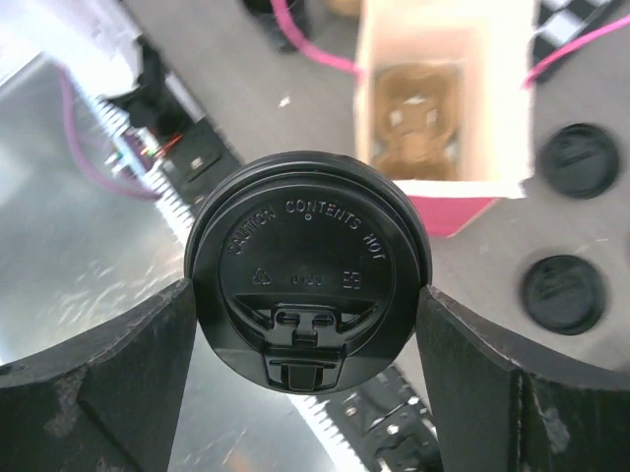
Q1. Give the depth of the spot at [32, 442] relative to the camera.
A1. 0.060 meters

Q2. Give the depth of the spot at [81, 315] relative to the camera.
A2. 0.616 meters

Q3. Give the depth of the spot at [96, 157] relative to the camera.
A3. 0.648 meters

